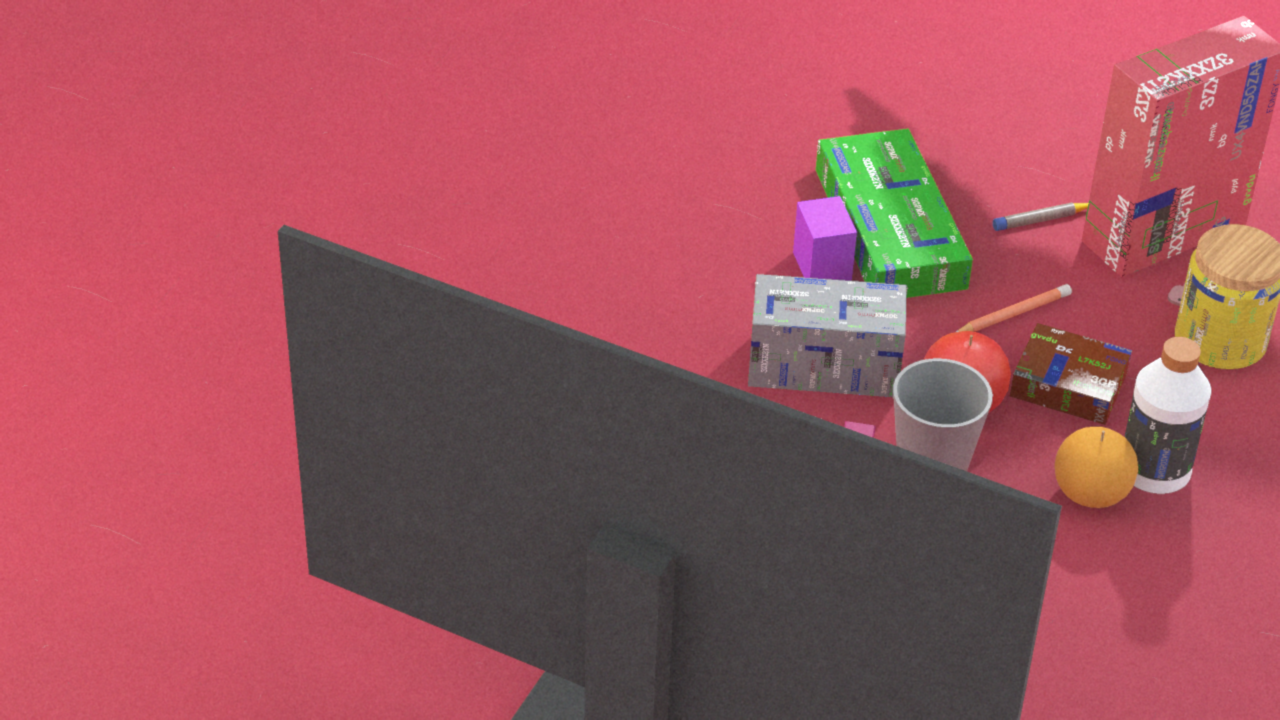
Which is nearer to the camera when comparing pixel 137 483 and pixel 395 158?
pixel 137 483

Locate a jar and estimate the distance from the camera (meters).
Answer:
(1231,296), 2.269 meters

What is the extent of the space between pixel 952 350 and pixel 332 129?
0.682m

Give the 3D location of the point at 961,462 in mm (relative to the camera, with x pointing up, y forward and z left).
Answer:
(-86, 2185, -268)

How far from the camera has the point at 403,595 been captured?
1955mm

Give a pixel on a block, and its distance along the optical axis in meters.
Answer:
(824,239), 2.360 meters

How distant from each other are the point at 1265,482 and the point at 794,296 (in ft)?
1.417

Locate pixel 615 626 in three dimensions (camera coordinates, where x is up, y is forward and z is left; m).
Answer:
(-0.185, 1.814, 0.017)

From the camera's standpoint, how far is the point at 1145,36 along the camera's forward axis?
8.847 ft

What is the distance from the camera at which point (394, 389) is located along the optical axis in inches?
71.19

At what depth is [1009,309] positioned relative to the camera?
236.9 cm

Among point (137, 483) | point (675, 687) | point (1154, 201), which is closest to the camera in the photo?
point (675, 687)

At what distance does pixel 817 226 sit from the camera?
2369 millimetres

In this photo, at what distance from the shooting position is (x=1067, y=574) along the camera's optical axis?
7.045 ft

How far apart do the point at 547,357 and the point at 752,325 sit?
1.836 ft

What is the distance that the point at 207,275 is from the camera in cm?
239.0

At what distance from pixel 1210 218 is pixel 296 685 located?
3.188 feet

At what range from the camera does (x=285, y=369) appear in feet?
7.552

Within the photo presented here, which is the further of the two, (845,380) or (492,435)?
(845,380)
